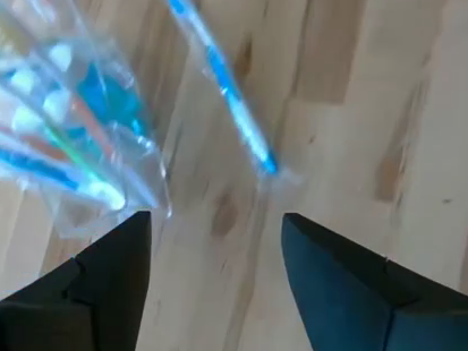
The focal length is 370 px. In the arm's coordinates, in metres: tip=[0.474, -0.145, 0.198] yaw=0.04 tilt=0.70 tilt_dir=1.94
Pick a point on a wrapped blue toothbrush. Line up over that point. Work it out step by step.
Wrapped blue toothbrush: at (226, 93)
Where the gripper would land: (258, 266)
Offset right in the image ≈ -0.016 m
Offset up in the image ≈ 0.135 m
Image right, in the arm's axes = (cos(yaw), sin(yaw)) = (cos(0.04), sin(0.04)) = (0.999, 0.040)
Image up, in the arm's axes = (-sin(yaw), cos(yaw)) = (-0.040, 0.999)
Move = offset right × image right + offset up × image up = -0.016 × (0.999, 0.040) + 0.135 × (-0.040, 0.999) = (-0.021, 0.134) m
New position = tip + move = (0.474, -0.145) + (-0.021, 0.134) = (0.453, -0.011) m
Length of the move = √((-0.021)² + 0.134²) = 0.136 m
Already lined up (within 0.02 m)? 0.136 ≥ 0.02, so no
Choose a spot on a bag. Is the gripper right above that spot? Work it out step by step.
Bag: at (10, 99)
Where the gripper would land: (258, 266)
Offset right in the image ≈ -0.117 m
Offset up in the image ≈ 0.083 m
Image right, in the arm's axes = (cos(yaw), sin(yaw)) = (cos(0.04), sin(0.04)) = (0.999, 0.040)
Image up, in the arm's axes = (-sin(yaw), cos(yaw)) = (-0.040, 0.999)
Move = offset right × image right + offset up × image up = -0.117 × (0.999, 0.040) + 0.083 × (-0.040, 0.999) = (-0.120, 0.078) m
New position = tip + move = (0.474, -0.145) + (-0.120, 0.078) = (0.354, -0.067) m
Length of the move = √((-0.120)² + 0.078²) = 0.143 m
Lined up (within 0.02 m)? 0.143 ≥ 0.02, so no
